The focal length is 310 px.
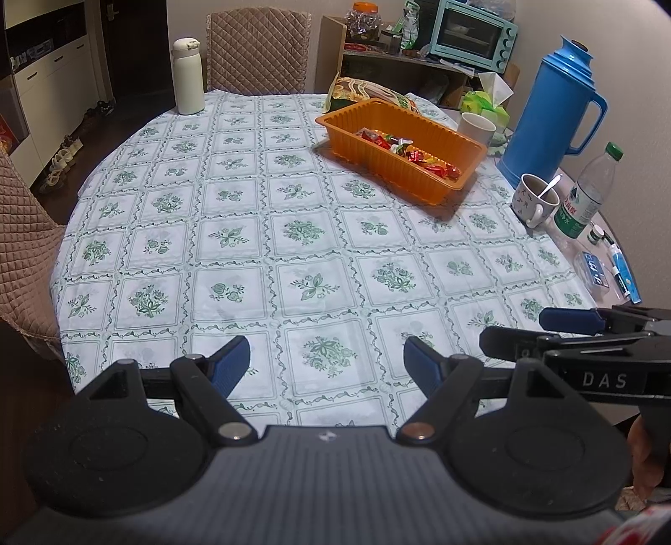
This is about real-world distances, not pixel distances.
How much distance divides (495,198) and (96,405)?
2.051 feet

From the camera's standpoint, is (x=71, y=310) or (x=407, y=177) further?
(x=407, y=177)

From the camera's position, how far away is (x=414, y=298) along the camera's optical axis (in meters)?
0.367

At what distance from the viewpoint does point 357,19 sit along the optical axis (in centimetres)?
104.0

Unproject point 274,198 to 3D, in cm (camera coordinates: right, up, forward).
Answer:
(-7.9, 9.9, 45.6)

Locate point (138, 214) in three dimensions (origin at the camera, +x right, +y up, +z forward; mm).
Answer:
(-287, 78, 411)

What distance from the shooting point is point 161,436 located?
55 millimetres

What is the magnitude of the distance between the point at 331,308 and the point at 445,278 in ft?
0.525

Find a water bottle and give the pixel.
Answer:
(587, 197)

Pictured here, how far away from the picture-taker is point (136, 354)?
11.14 inches

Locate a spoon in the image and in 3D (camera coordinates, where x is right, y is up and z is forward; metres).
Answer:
(552, 184), at (0.429, 0.154, 0.469)

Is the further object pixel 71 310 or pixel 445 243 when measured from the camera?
pixel 445 243

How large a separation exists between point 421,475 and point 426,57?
1491mm

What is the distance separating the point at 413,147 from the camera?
1.989 ft

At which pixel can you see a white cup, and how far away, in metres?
(476, 128), 0.554 metres

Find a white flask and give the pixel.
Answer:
(188, 78)

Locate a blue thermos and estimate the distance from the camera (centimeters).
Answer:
[549,108], 43.0 centimeters

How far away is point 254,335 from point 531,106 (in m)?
0.641

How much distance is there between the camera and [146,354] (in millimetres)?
285

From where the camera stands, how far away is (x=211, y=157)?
51.3 centimetres

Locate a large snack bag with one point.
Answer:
(369, 92)

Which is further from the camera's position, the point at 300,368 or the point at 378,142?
the point at 378,142

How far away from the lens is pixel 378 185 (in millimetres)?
502
